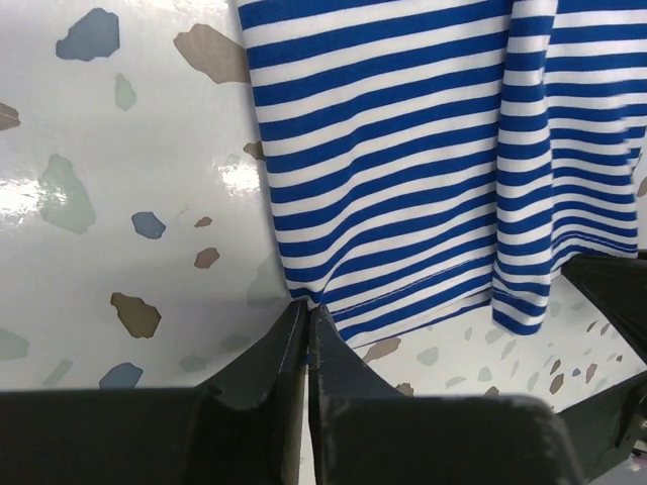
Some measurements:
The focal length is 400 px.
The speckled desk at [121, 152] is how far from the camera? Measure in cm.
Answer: roughly 10.5 centimetres
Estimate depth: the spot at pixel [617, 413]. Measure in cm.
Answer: roughly 34.8 centimetres
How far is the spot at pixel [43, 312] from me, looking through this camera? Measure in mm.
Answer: roughly 112 millimetres
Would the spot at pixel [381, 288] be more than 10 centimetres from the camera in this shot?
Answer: yes
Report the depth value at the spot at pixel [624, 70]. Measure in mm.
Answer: roughly 157 millimetres
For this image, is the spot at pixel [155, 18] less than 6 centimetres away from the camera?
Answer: no
